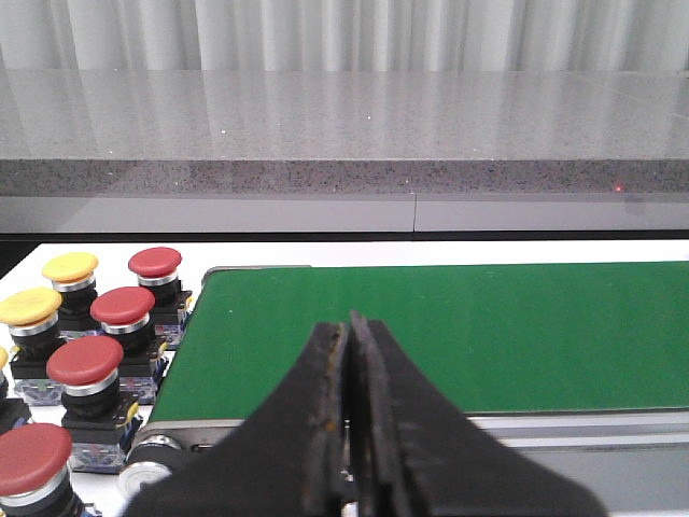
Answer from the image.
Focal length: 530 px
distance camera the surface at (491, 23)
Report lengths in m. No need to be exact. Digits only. 1.08
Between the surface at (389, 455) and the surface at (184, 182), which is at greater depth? surface at (184, 182)
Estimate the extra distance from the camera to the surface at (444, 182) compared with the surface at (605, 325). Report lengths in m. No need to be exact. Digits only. 0.24
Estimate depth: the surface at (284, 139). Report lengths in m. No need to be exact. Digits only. 0.62
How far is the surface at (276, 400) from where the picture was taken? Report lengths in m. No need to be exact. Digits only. 0.08
